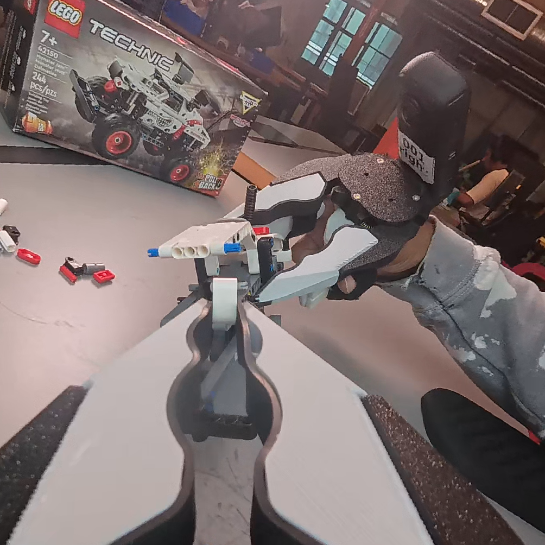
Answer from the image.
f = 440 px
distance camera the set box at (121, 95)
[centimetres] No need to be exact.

49 centimetres

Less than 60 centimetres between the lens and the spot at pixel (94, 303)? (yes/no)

yes

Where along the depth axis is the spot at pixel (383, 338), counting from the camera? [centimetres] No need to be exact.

54 centimetres

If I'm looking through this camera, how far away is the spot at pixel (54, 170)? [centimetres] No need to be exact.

43 centimetres

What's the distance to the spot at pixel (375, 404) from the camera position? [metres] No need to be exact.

0.09 metres

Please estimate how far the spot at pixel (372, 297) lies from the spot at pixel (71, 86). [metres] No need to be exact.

0.45 metres

